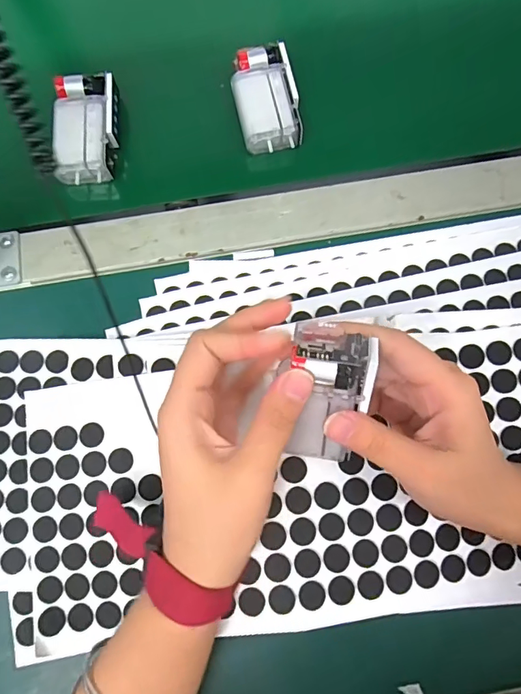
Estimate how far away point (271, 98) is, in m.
0.315
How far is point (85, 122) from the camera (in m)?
0.307
